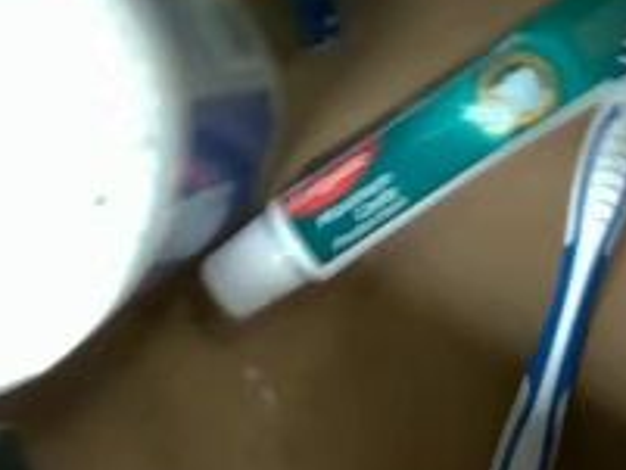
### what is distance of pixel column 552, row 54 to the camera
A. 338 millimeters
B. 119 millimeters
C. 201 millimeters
C.

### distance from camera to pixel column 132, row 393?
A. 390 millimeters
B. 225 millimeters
B.

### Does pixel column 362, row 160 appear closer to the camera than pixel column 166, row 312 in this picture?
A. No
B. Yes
B.

